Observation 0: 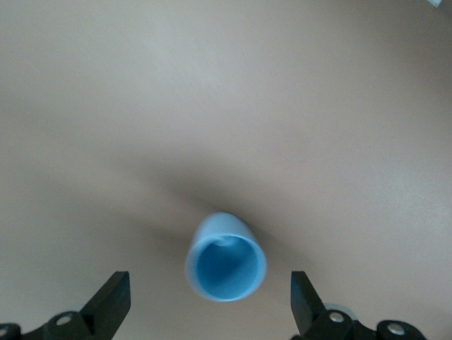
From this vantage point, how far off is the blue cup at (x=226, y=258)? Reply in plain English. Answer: 37 centimeters or so.
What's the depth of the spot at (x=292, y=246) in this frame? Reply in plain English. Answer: Around 40 centimeters.
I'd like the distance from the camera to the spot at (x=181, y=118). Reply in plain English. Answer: I'd say 35 centimeters.
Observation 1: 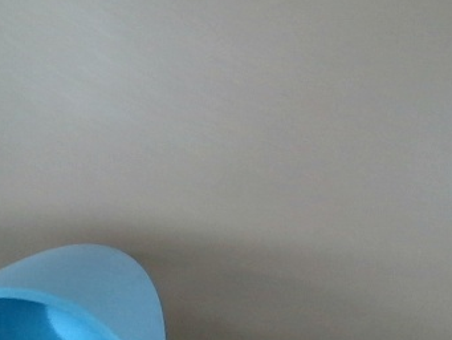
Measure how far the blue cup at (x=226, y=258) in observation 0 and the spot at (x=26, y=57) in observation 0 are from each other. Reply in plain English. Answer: Around 35 centimeters.
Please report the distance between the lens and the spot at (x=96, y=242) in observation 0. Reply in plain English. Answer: The depth is 37 centimeters.
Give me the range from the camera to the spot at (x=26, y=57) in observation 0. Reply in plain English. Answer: The depth is 32 centimeters.
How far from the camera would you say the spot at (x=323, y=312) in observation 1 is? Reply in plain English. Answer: 32 centimeters from the camera.
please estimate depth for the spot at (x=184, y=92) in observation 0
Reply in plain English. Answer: The camera is 34 centimeters from the spot at (x=184, y=92) in observation 0.
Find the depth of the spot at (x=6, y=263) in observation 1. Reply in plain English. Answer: Around 28 centimeters.
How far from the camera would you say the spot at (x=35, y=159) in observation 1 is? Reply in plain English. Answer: The depth is 28 centimeters.
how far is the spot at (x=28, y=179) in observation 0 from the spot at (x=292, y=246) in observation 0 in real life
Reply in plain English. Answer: I get 37 centimeters.
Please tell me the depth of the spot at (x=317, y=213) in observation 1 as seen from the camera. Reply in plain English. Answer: It's 31 centimeters away.
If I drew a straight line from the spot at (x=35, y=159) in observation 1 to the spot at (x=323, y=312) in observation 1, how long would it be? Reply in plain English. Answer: About 20 centimeters, straight-line.
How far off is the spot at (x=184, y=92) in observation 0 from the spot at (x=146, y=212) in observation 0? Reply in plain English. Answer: approx 16 centimeters
